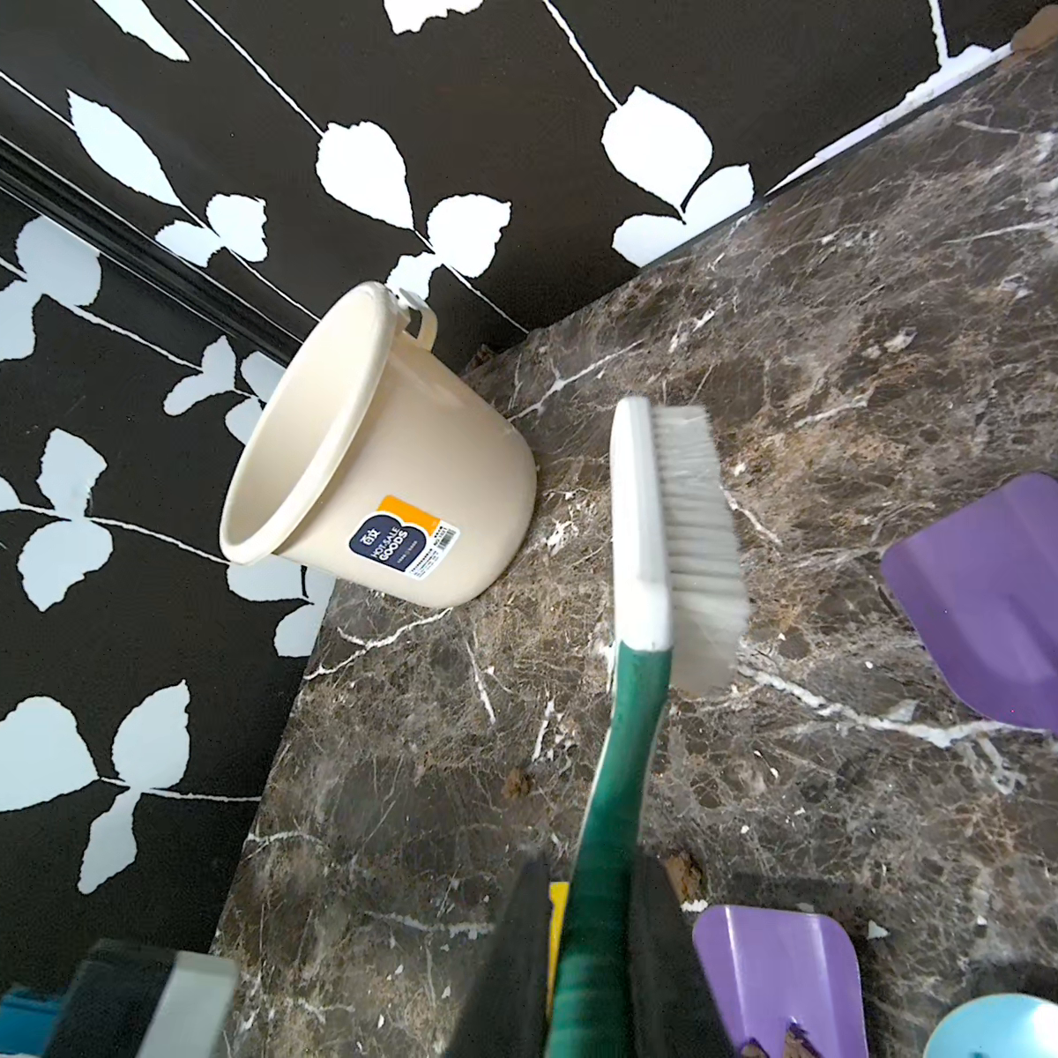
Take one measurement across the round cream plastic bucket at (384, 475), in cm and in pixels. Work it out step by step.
Real span ≈ 24.8 cm
Edges: (266, 407), (532, 503)
Span in the image = √((532 - 266)² + (503 - 407)²) = 283 px
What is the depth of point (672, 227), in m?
0.543
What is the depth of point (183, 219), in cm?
63.7
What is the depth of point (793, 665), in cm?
30.3
